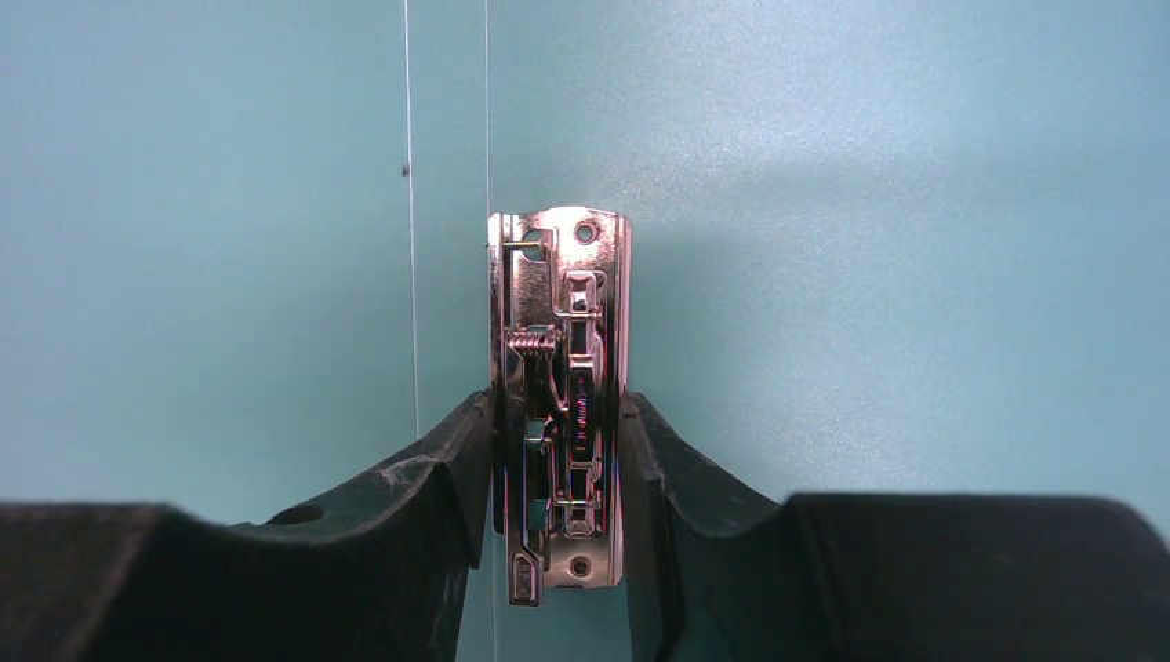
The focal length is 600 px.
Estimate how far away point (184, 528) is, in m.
0.034
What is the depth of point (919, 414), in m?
0.141
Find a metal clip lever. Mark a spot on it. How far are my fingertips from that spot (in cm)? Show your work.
Where the fingertips would meet: pixel (554, 408), depth ≈ 14.9 cm
Metal clip lever: pixel (558, 248), depth ≈ 13.0 cm
Forward = object depth − fingertip depth = 13.0 − 14.9 = -1.9 cm
Right of the fingertips ≈ 0.2 cm
Down from the fingertips ≈ -3.7 cm
Straight-line distance = √(forward² + right² + down²) = √((-1.9)² + 0.2² + (-3.7)²) = 4.2 cm
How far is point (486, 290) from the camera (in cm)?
15.0
